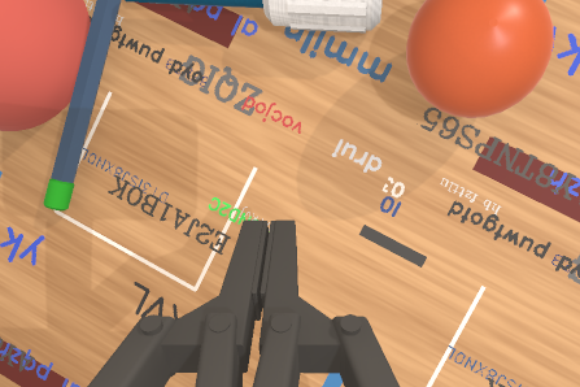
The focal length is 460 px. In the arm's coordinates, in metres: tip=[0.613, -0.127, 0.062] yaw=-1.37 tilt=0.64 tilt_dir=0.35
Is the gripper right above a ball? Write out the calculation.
Ball: at (479, 44)
Spot straight below the gripper: (299, 222)
Offset right in the picture ≈ 0.061 m
Offset up in the picture ≈ 0.055 m
Picture right, in the arm's axes = (cos(yaw), sin(yaw)) = (cos(-1.37), sin(-1.37)) = (0.199, -0.980)
Picture up, in the arm's axes = (-sin(yaw), cos(yaw)) = (0.980, 0.199)
Move = offset right * picture right + offset up * picture up = 0.061 * (0.199, -0.980) + 0.055 * (0.980, 0.199) = (0.066, -0.049) m
Goal = tip + move = (0.613, -0.127) + (0.066, -0.049) = (0.679, -0.176) m
Distance to move = sqrt(0.066^2 + (-0.049)^2) = 0.082 m
Lined up (within 0.02 m)? 0.082 >= 0.02, so no
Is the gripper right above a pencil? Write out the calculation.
Pencil: at (91, 69)
Spot straight below the gripper: (299, 222)
Offset right in the picture ≈ -0.083 m
Offset up in the picture ≈ 0.063 m
Picture right, in the arm's axes = (cos(yaw), sin(yaw)) = (cos(-1.37), sin(-1.37)) = (0.199, -0.980)
Picture up, in the arm's axes = (-sin(yaw), cos(yaw)) = (0.980, 0.199)
Move = offset right * picture right + offset up * picture up = -0.083 * (0.199, -0.980) + 0.063 * (0.980, 0.199) = (0.045, 0.094) m
Goal = tip + move = (0.613, -0.127) + (0.045, 0.094) = (0.658, -0.033) m
Distance to move = sqrt(0.045^2 + 0.094^2) = 0.104 m
Lined up (within 0.02 m)? 0.104 >= 0.02, so no
